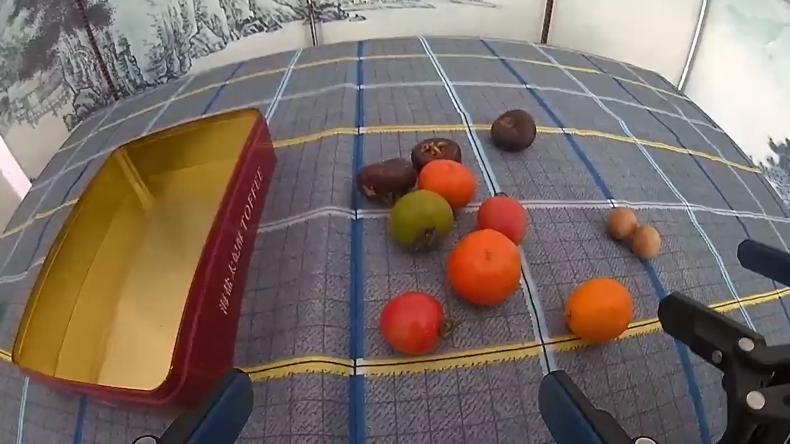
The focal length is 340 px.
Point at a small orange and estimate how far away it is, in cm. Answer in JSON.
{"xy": [444, 177], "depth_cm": 21.4}
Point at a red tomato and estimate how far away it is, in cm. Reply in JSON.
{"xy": [410, 321], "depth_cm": 16.1}
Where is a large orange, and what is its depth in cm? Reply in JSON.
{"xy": [600, 305], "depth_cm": 14.9}
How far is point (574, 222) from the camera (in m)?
0.22
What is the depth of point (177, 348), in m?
0.14
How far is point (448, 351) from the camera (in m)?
0.17
